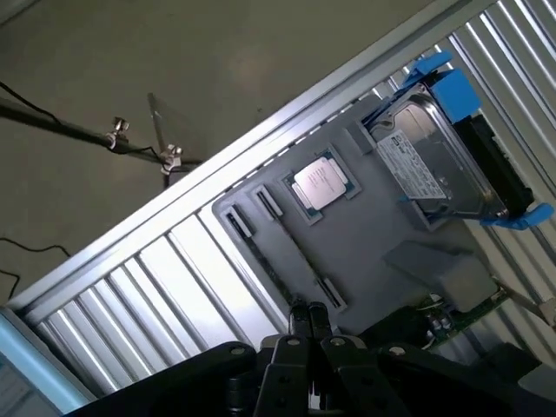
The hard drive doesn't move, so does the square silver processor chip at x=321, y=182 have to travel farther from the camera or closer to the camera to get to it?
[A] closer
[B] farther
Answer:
[A]
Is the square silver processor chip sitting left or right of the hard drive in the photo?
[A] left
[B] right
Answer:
[A]
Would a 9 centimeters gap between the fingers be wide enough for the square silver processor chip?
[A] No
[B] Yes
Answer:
[B]
